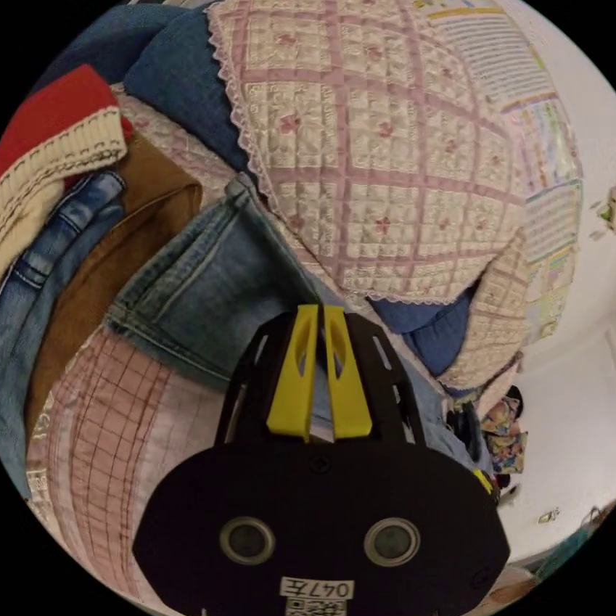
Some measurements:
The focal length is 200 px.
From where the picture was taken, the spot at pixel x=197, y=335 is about 250 mm away.
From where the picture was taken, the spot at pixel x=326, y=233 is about 467 mm away.
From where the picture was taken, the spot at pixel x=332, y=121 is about 303 mm away.
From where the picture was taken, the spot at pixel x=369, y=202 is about 413 mm away.
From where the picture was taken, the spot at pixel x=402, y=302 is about 631 mm away.
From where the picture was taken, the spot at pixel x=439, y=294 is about 623 mm away.
